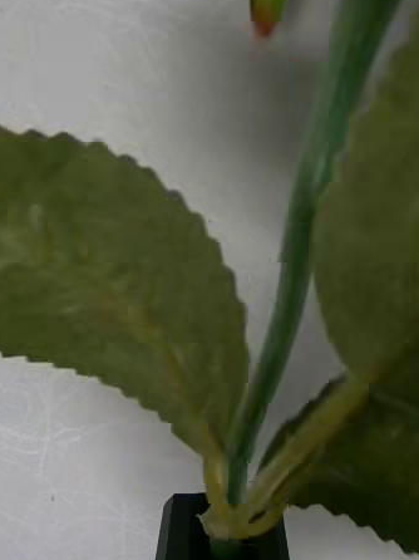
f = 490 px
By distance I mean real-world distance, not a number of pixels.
Can you measure point (84, 516) to point (44, 86)?
Answer:
0.109 m.
How far is point (44, 86) from me, looking through this camera?
Answer:
0.109 m.
I want to know how far point (84, 516) is from the camera.
Answer:
0.132 m.
From this vantage point, how far off is point (335, 33)?
Answer:
0.094 m.
From the camera, how far is point (276, 32)?
Answer:
0.099 m.
